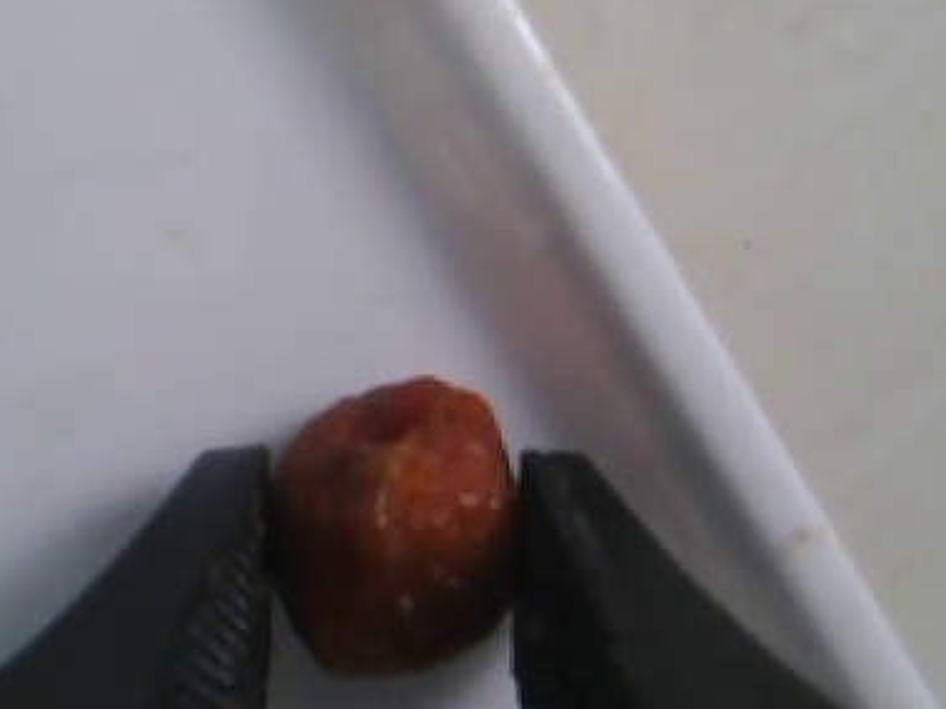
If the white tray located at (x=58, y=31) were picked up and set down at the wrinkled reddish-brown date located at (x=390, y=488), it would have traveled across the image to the right.
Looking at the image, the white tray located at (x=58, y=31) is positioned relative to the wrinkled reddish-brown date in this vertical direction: up.
